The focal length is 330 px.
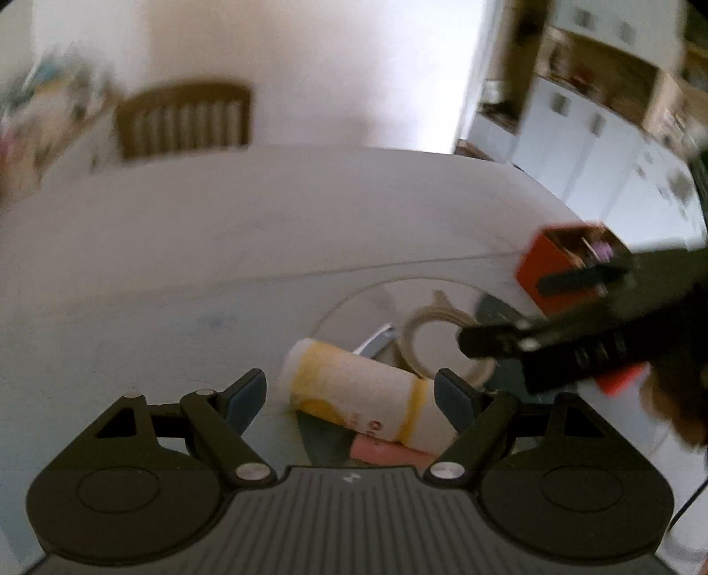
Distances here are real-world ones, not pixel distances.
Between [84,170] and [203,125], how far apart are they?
0.440 meters

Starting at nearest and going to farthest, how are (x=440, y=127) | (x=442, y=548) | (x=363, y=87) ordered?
(x=442, y=548) < (x=363, y=87) < (x=440, y=127)

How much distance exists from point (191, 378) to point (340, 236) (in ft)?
0.662

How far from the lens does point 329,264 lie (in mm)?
307

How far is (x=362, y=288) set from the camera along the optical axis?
29.0 cm

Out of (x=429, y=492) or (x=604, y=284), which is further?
(x=604, y=284)

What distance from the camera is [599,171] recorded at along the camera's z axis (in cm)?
156.9

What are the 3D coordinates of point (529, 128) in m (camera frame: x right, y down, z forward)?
(1.370, -1.287, 2.041)

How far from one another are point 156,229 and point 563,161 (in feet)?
7.993

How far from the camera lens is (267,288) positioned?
27.6cm

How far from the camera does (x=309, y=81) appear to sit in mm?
936

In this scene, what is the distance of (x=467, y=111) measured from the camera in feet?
8.477

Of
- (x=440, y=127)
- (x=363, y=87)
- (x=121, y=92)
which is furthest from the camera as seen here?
(x=440, y=127)

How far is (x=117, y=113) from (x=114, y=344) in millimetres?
913

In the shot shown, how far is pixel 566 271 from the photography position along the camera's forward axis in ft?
0.655

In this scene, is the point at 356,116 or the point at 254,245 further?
the point at 356,116

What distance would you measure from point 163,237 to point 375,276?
22.2 cm

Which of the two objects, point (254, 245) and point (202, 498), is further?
point (254, 245)

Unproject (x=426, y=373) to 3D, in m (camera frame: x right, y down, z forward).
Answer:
(0.050, 0.052, 0.213)

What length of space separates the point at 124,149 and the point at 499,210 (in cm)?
105.0

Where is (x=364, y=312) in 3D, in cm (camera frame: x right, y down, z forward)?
(1.1, 1.4, 27.2)

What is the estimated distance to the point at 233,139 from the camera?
930 millimetres

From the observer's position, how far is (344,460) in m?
0.185
